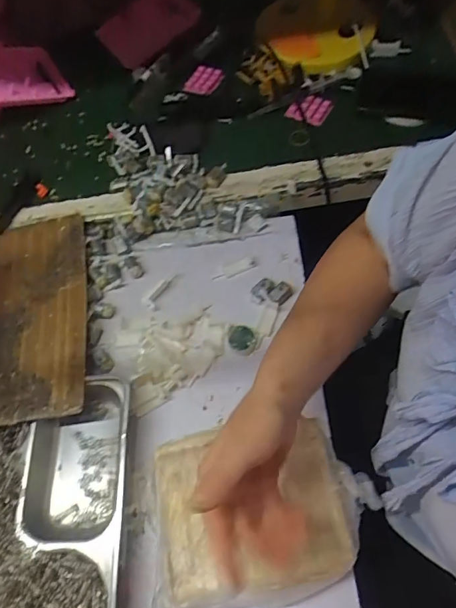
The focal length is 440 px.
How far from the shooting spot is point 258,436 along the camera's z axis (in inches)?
12.13

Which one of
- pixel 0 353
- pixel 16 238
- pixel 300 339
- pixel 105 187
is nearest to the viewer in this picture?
pixel 300 339

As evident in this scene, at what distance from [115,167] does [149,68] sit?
0.636 ft

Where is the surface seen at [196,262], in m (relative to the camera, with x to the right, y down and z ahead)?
(-0.043, -0.054, 0.594)

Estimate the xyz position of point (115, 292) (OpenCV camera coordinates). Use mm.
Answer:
(-150, -14, 583)

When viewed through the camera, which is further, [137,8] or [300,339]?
[137,8]

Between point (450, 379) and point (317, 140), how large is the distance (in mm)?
463

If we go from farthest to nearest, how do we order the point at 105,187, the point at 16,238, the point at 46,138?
the point at 46,138
the point at 105,187
the point at 16,238

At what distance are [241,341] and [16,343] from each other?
0.27 meters

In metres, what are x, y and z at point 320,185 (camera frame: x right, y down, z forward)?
(0.127, -0.162, 0.615)

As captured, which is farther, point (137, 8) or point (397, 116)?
point (137, 8)

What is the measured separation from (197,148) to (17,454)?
19.55 inches

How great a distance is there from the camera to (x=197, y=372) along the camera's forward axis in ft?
1.68

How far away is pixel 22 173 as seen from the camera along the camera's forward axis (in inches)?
27.27

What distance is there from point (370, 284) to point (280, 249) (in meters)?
0.19

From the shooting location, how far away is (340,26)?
71.8 centimetres

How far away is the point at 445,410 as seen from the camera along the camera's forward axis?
0.30 meters

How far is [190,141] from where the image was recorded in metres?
0.69

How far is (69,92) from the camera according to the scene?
770 mm

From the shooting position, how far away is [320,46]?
714 mm

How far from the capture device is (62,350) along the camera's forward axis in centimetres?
50.2

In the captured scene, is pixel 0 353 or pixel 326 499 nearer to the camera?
pixel 326 499

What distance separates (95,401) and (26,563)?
0.17m
